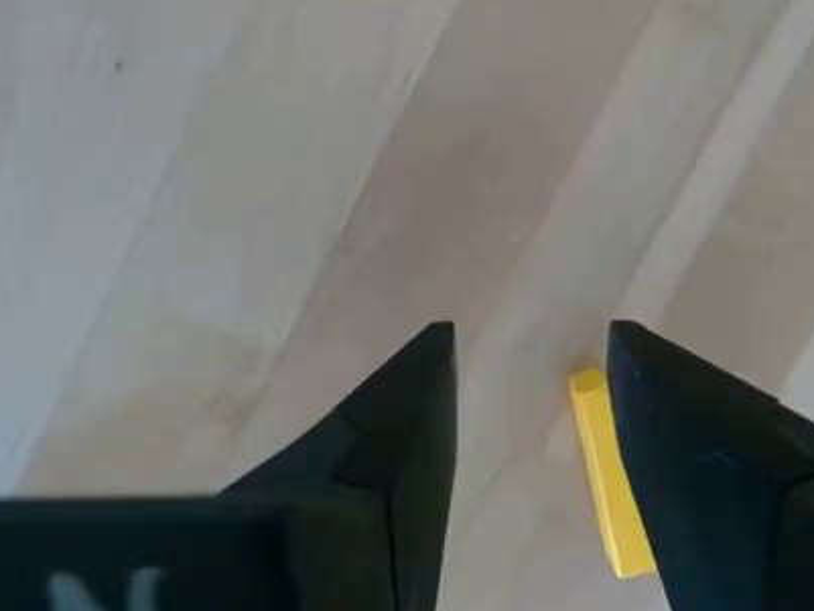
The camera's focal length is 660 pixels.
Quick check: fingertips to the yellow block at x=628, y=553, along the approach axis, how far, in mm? The yellow block at x=628, y=553: 47 millimetres.
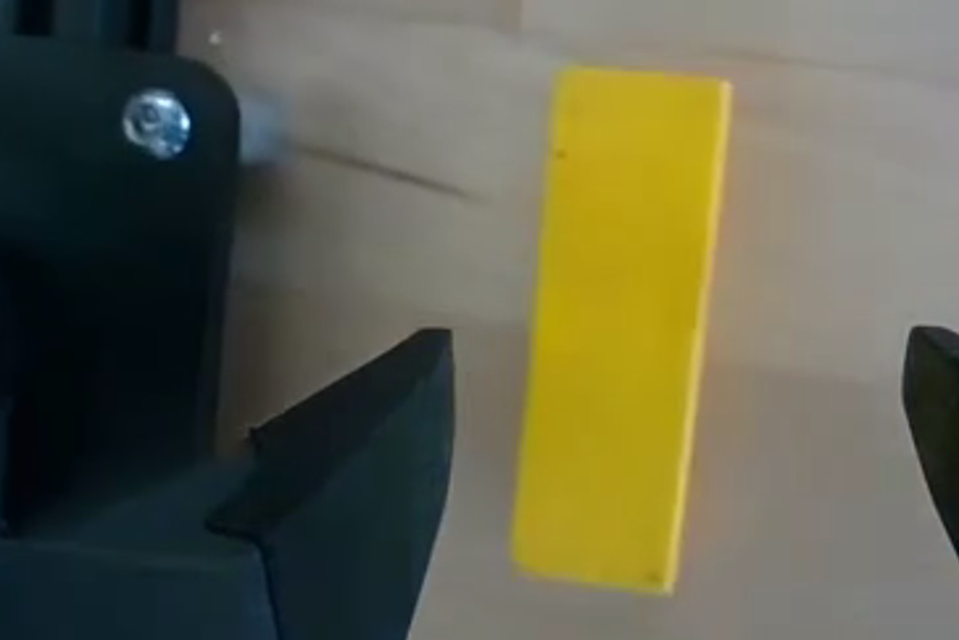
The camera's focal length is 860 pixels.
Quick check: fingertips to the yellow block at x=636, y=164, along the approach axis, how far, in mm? The yellow block at x=636, y=164: 31 millimetres.
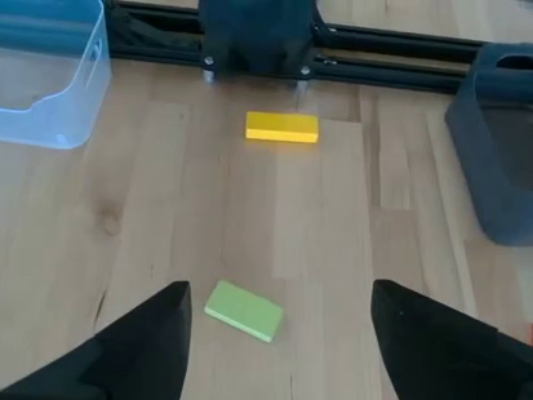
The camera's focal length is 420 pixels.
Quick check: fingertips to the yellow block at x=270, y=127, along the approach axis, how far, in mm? The yellow block at x=270, y=127: 353 millimetres.
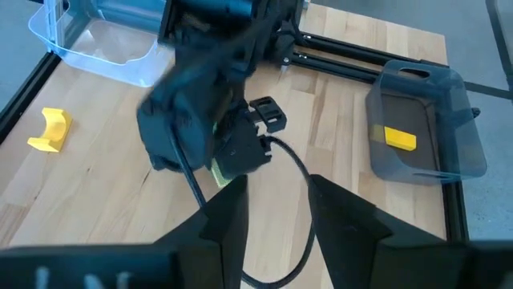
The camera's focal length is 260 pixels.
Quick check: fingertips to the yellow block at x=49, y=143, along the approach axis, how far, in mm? The yellow block at x=49, y=143: 264 millimetres.
